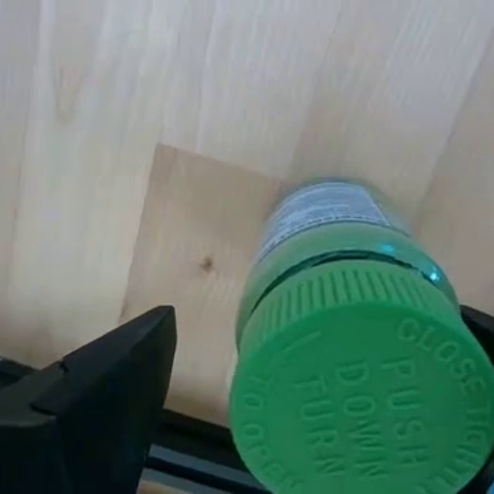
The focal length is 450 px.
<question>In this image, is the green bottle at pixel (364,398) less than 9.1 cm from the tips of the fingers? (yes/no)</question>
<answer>Yes.</answer>
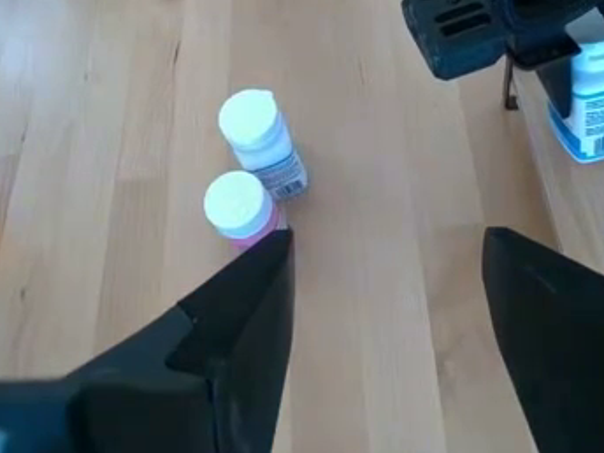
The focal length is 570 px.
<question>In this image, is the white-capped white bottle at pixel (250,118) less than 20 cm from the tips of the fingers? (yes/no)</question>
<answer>No.</answer>
